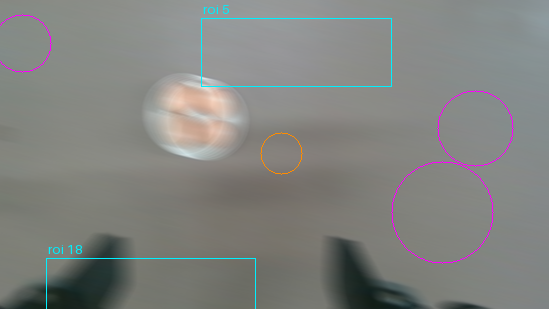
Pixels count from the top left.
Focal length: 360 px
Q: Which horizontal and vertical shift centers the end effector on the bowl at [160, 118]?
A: left: 12.5 centimeters, then up: 1.5 centimeters
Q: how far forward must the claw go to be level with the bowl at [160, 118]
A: 36.5 centimeters
